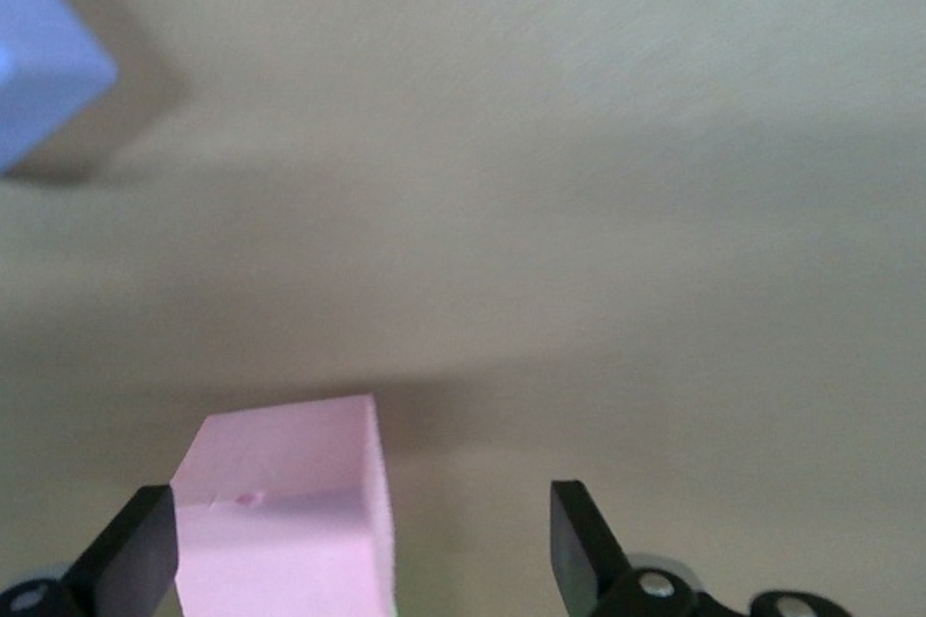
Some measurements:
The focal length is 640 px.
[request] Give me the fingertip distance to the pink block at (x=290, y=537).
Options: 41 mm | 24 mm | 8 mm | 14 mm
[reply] 24 mm
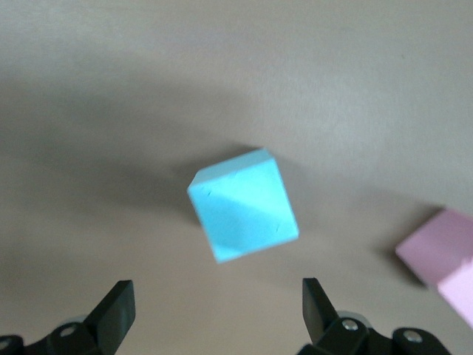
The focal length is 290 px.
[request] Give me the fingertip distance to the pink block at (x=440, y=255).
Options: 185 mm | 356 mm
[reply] 185 mm
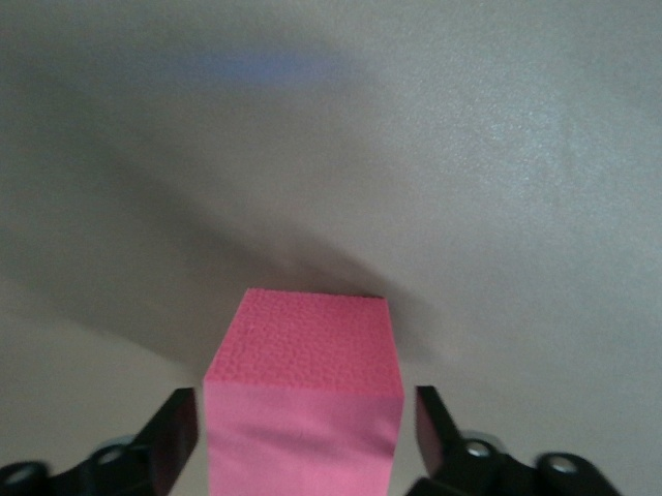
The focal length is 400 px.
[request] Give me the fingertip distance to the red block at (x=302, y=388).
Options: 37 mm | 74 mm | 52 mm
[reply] 52 mm
